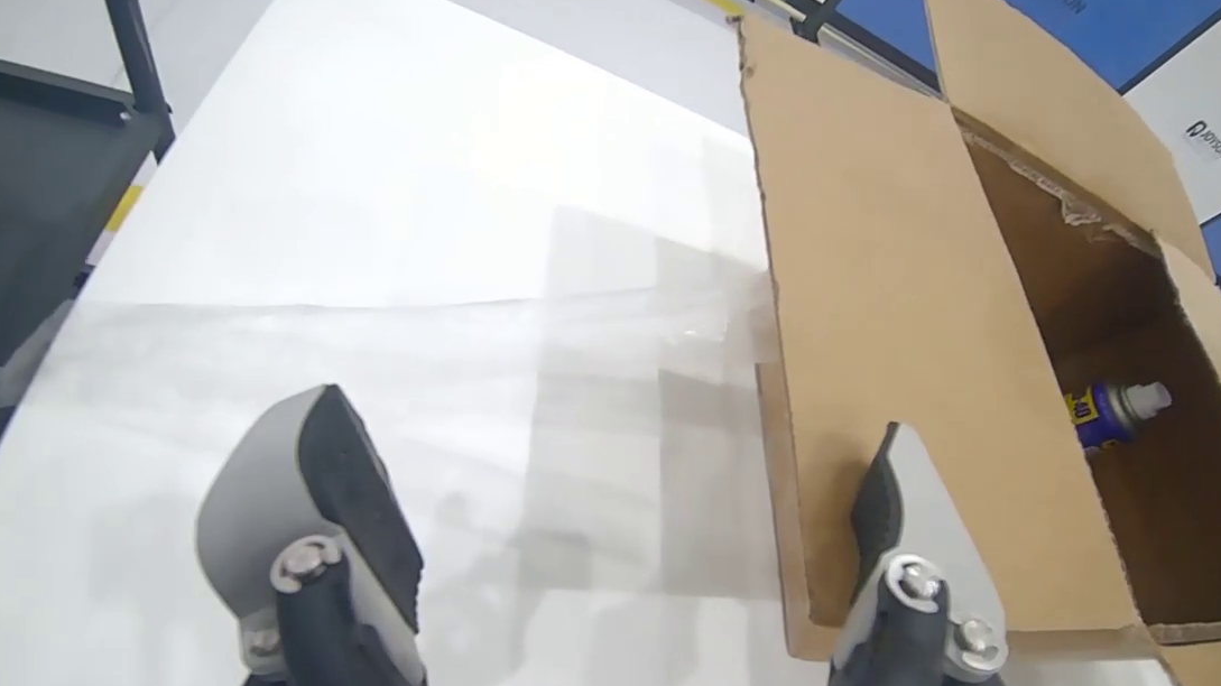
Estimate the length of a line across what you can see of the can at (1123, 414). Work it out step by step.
Actual span ≈ 3.8 cm
Edges: (1113, 384), (1132, 440)
Span in pixels = √((1132 - 1113)² + (440 - 384)²) = 59 px
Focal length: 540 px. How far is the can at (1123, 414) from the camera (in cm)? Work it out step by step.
Depth = focal length · actual span / span in pixels = 540 · 3.8 / 59 = 34.8 cm
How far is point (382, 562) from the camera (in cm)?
9.6
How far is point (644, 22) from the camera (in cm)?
171.6
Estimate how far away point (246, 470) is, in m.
0.084
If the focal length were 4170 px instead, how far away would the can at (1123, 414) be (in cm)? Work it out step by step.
Depth = focal length · actual span / span in pixels = 4170 · 3.8 / 59 = 268.6 cm
